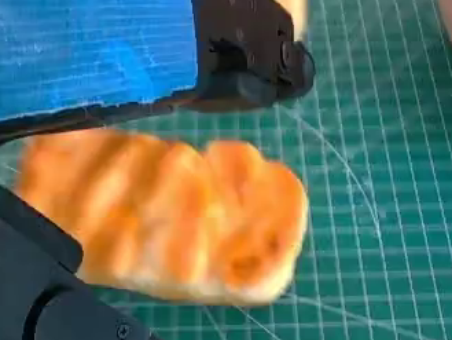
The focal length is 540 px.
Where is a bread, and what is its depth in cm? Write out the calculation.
Location: (177, 216)
Opposite edges: (152, 297), (166, 140)
Apparent size = √((166 - 152)² + (297 - 140)²) = 158 px
True size ≈ 5.5 cm
Distance = focal length · true size / apparent size = 540 · 5.5 / 158 = 18.8 cm
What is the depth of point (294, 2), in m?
0.228
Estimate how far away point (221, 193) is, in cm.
19.3
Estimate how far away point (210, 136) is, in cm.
24.7
